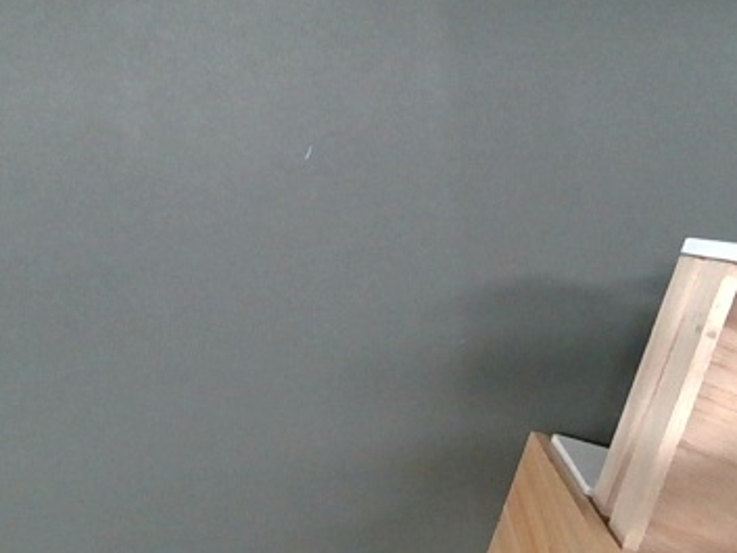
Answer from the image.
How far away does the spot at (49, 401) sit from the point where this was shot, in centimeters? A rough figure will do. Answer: Approximately 59 centimeters
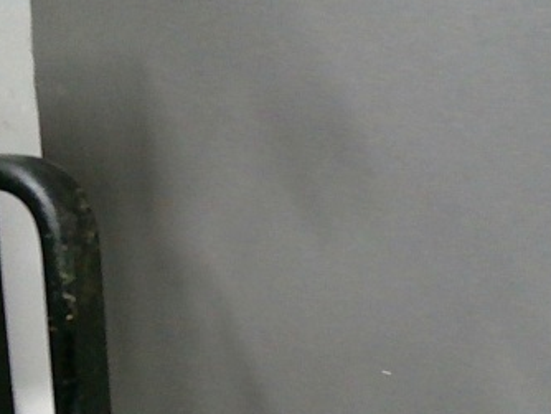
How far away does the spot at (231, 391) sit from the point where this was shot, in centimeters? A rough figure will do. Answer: Approximately 29 centimeters
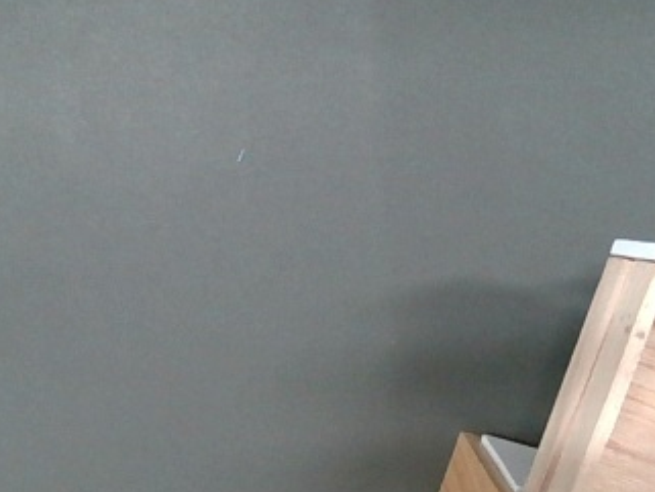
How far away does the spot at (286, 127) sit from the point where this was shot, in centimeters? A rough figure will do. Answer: Approximately 56 centimeters
